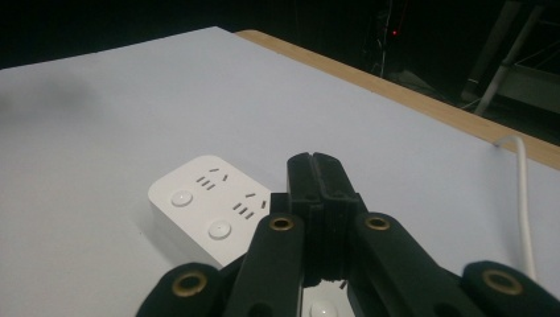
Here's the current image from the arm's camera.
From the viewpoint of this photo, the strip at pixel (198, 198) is 8.6 inches away.
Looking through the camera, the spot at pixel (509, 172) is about 12.0 inches away.
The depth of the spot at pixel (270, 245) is 2.5 inches.
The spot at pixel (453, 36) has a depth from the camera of 69.3 inches.
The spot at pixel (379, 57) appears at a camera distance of 78.0 inches.
